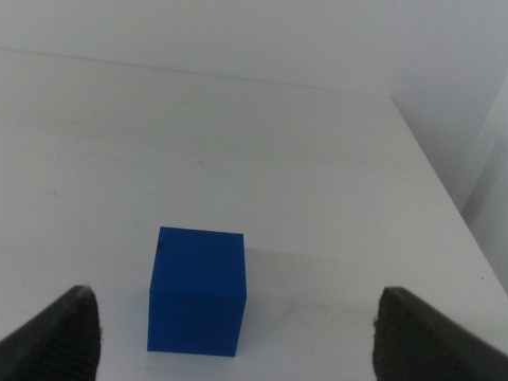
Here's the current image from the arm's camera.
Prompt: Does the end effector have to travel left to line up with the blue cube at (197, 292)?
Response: Yes.

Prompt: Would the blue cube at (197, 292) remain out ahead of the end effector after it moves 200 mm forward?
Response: No.

